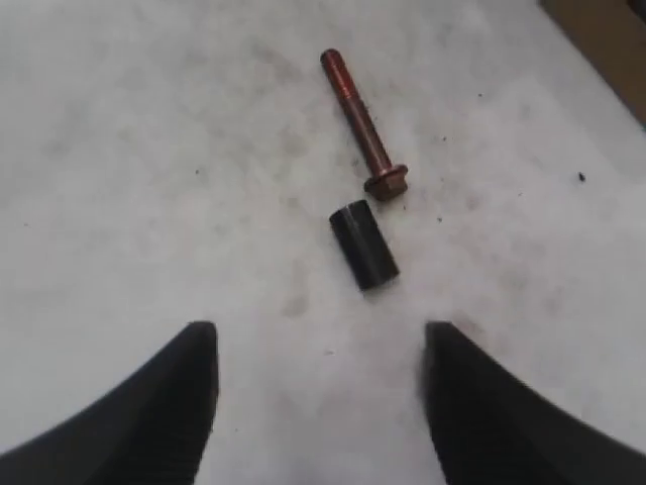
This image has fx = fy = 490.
Could you estimate how far the loose black sleeve at 363,246 is from the camera? Tell me briefly.

Maybe 21 centimetres.

The point at 81,43 — depth? Tell me briefly.

Depth: 23 centimetres.

How far back from the lens is the loose bolt at 362,120? Tell me briefly.

The loose bolt at 362,120 sits about 23 centimetres away.

More than 15 centimetres between the camera and the point at 194,22? True or false?

True

Tell me the distance from the camera to the point at 241,397. Tell me briefly.

About 20 centimetres.

Not the pixel distance, the real one: how far is the loose bolt at 362,120 from the loose black sleeve at 363,246? Tell me briefly.

6 centimetres

